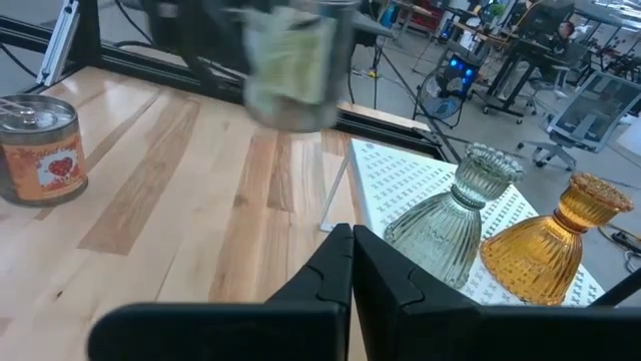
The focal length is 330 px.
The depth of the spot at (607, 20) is 376 centimetres.
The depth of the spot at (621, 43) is 379 centimetres.
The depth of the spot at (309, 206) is 47 centimetres.
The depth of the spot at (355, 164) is 33 centimetres.
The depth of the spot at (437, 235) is 22 centimetres.
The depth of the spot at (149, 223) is 36 centimetres.
